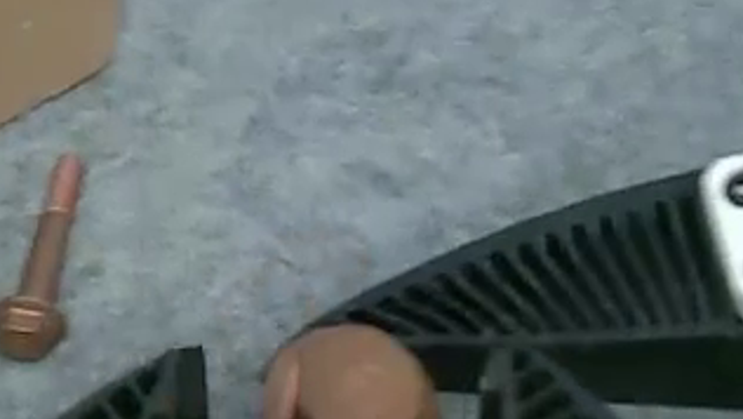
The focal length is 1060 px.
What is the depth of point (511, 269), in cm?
14.1
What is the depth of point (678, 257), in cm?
13.6
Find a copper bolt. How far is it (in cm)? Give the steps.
Location: (349, 403)
Edge pixels: (264, 414), (438, 414)
Size in pixels = 438 - 264 = 174 px
Actual size ≈ 2.0 cm
Depth = focal length × actual size / size in pixels = 1060 × 2.0 / 174 = 12.2 cm
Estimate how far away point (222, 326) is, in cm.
30.7
